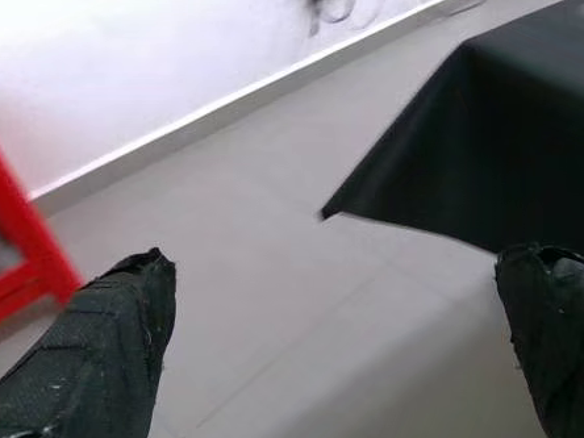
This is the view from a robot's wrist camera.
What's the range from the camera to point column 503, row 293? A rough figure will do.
~10 centimeters.
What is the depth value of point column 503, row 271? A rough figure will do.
~10 centimeters.
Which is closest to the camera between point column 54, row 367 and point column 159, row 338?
Point column 54, row 367.
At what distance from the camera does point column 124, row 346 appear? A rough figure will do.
~8 centimeters.
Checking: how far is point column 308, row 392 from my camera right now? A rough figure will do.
~92 centimeters.
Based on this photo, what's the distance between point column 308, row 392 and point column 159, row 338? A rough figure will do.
~87 centimeters.
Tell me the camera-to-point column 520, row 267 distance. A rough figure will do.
~9 centimeters.
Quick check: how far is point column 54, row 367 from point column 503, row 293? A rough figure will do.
~8 centimeters.
